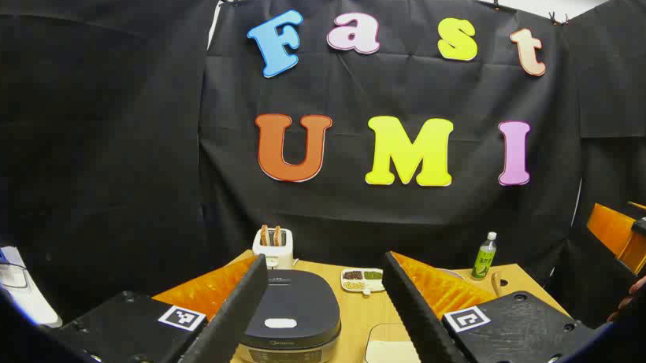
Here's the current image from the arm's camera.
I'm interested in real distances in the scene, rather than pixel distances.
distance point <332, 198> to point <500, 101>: 31.4 in.
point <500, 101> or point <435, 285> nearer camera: Point <435, 285>.
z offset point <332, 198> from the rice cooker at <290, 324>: 24.0 in.
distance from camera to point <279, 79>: 36.6 in.
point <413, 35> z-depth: 31.3 in.
